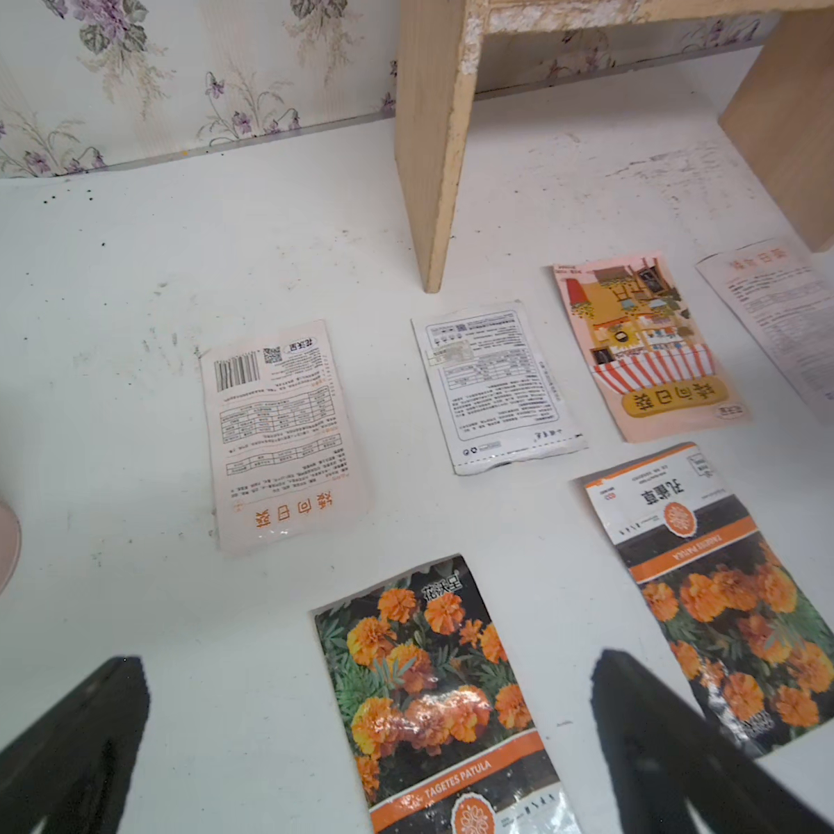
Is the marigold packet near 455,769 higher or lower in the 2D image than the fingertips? lower
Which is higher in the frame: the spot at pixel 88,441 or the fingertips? the spot at pixel 88,441
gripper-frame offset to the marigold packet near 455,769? 0.051 m right, 0.217 m down, 0.097 m forward
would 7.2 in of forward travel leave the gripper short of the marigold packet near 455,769 no
